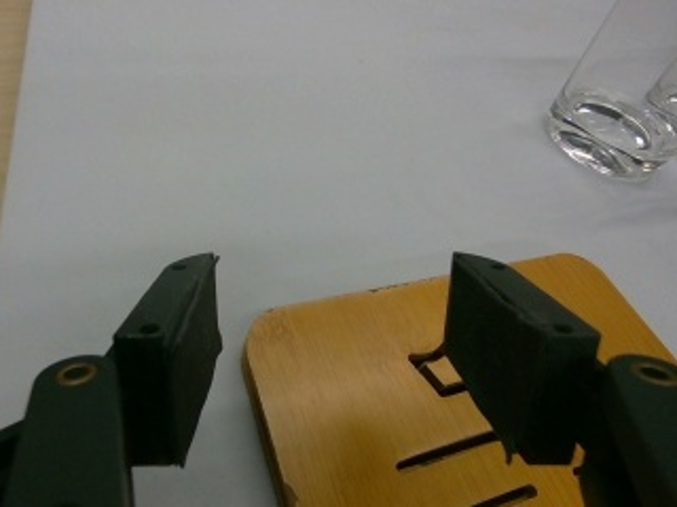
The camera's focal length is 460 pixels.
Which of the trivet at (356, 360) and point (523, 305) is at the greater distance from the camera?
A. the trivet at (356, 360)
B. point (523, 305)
A
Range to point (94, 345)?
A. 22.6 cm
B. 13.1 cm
B
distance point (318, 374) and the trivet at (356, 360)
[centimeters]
1.4 cm
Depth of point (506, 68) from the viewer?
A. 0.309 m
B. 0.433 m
A
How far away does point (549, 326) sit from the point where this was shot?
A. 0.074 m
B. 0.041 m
A
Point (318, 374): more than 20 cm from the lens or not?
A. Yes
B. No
B
